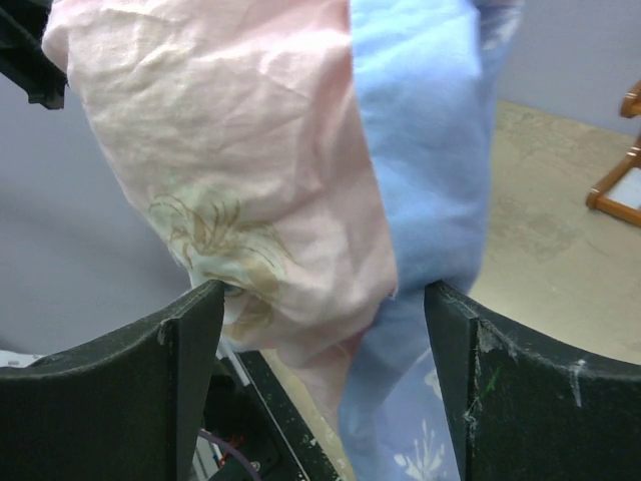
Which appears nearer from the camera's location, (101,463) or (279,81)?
(101,463)

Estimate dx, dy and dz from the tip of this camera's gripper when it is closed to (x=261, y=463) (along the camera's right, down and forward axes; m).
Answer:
(-0.086, 0.276, 0.374)

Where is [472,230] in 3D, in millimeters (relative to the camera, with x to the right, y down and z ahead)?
(48, -5, 131)

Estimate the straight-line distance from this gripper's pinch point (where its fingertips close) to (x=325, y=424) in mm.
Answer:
448

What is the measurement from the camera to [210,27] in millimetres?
120

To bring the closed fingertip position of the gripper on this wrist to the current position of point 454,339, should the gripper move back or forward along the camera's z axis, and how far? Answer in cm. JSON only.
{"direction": "back", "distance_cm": 3.7}

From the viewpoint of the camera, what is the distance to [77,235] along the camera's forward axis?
610 millimetres

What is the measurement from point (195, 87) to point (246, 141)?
22 mm

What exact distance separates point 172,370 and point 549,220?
64.3 cm

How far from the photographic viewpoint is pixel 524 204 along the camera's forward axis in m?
0.643

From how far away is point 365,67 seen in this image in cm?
11.6

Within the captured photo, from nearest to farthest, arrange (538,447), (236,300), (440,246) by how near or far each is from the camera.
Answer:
(538,447)
(440,246)
(236,300)

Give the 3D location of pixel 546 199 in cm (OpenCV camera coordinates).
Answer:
(35.6, -7.5, 63.4)

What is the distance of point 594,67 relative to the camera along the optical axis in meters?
0.634

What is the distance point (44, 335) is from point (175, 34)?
0.725 meters

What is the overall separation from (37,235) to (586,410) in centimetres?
70.3

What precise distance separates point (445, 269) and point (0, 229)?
653 mm

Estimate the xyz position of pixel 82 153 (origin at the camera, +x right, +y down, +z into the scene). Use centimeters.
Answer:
(-35.1, -13.2, 55.8)

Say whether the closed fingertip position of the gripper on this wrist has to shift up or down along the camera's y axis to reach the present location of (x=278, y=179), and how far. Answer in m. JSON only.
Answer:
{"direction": "up", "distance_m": 0.037}

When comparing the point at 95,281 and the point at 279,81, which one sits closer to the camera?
the point at 279,81

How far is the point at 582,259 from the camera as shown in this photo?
550mm

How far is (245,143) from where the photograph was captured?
0.407ft

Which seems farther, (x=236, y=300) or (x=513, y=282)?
(x=513, y=282)

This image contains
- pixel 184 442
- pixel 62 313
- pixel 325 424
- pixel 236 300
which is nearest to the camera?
pixel 184 442

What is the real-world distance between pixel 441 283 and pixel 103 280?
0.683m

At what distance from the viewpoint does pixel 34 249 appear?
58.5cm

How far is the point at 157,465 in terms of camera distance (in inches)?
3.52
